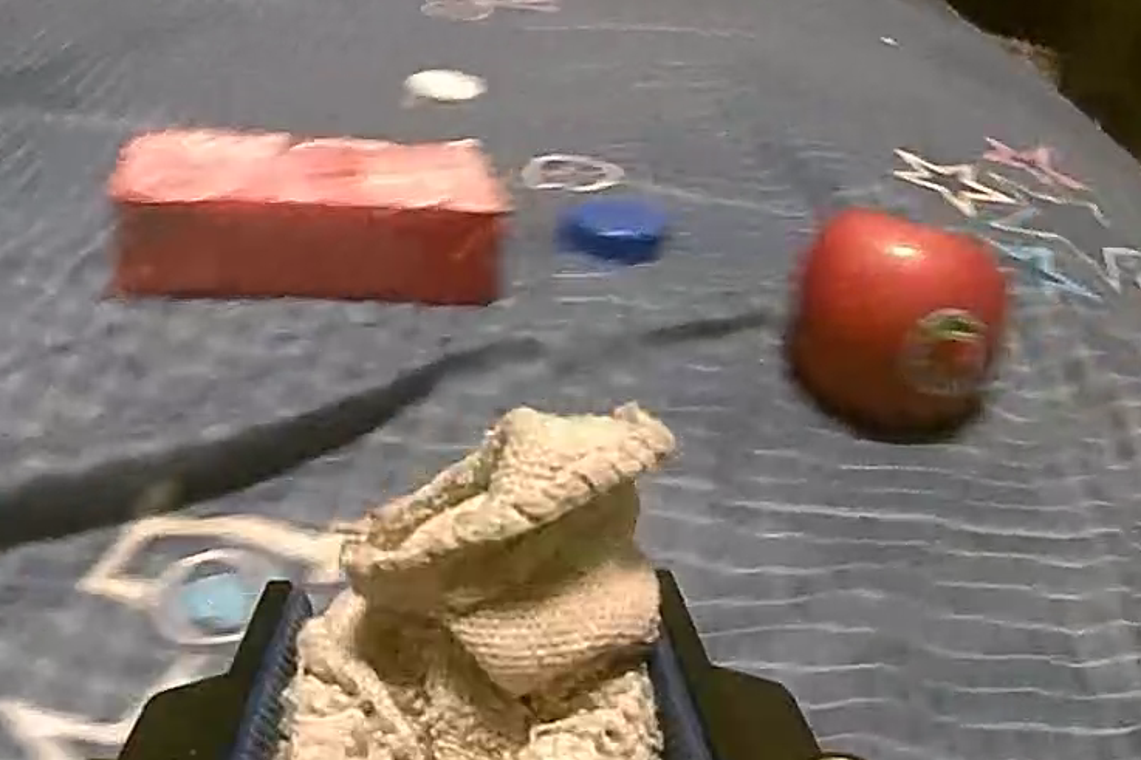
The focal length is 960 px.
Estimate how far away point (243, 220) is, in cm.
30.8
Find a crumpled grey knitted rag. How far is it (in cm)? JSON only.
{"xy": [480, 720], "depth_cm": 10.3}
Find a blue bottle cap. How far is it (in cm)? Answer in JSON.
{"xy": [615, 232], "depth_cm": 36.7}
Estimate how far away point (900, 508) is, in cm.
27.3
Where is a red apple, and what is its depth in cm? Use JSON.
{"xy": [901, 321], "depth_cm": 28.8}
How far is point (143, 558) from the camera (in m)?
0.227
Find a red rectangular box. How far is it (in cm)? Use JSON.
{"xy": [310, 217], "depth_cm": 31.0}
